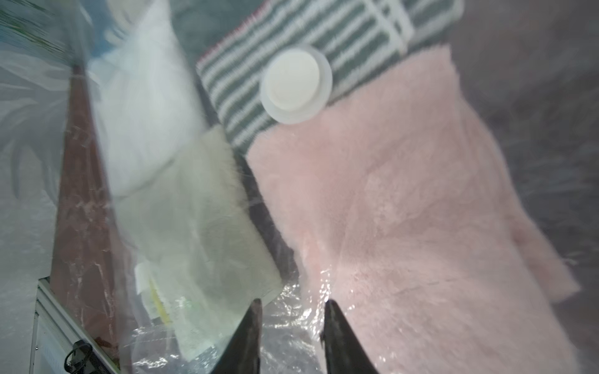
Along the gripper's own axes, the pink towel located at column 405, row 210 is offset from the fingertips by 68 mm to the right, 18 mm up and 49 mm forward.
